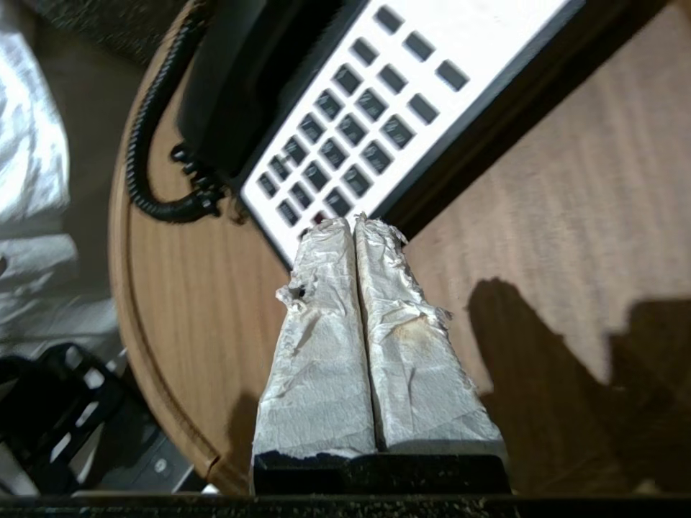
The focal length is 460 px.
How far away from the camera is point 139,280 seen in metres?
0.376

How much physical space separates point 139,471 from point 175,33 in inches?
17.91

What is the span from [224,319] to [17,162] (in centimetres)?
34.8

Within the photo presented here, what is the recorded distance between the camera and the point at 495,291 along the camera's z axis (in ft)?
0.760

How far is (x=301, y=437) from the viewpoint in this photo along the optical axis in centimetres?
6.9

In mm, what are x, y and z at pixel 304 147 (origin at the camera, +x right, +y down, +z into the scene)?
(-22, -59, 246)

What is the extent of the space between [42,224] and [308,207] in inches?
18.01

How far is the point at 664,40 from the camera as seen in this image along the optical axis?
0.196 metres

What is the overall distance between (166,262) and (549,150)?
278 mm

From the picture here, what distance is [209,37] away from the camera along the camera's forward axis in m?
0.240

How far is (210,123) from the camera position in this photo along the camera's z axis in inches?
9.79

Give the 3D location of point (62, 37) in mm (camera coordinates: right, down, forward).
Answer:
(-290, -226, 455)

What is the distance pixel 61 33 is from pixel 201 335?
35.8 centimetres

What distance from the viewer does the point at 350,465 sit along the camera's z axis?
0.216 ft

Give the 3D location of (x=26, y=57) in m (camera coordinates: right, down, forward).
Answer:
(-0.306, -0.193, 0.426)

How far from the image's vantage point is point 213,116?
0.246 metres

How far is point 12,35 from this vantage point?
0.405 m

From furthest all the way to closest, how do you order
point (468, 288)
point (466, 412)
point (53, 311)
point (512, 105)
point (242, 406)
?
point (53, 311) → point (242, 406) → point (468, 288) → point (512, 105) → point (466, 412)

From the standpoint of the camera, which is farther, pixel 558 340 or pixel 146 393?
pixel 146 393

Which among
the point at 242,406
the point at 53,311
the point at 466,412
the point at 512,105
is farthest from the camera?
the point at 53,311

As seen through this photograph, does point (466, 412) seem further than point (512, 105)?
No

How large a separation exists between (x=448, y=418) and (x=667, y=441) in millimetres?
168

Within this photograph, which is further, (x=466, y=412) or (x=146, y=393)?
(x=146, y=393)
